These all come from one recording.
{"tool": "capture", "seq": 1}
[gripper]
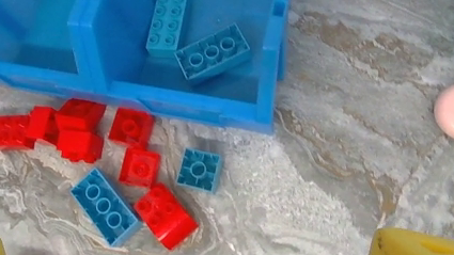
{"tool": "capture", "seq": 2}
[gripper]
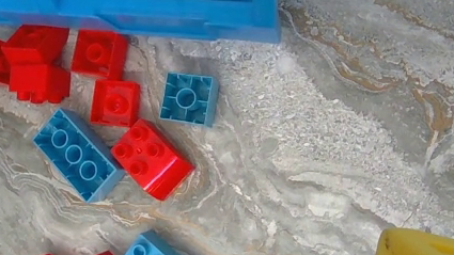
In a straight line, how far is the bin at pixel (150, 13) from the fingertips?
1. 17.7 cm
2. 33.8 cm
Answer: 1
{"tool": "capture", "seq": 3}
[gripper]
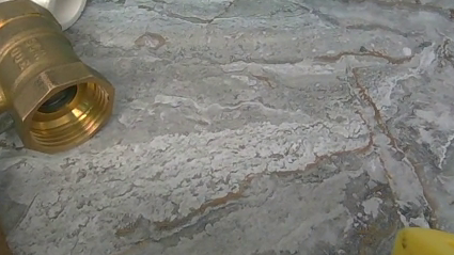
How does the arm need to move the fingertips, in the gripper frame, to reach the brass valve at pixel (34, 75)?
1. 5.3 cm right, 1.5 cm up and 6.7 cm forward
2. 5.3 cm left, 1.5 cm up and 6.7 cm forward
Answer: 2
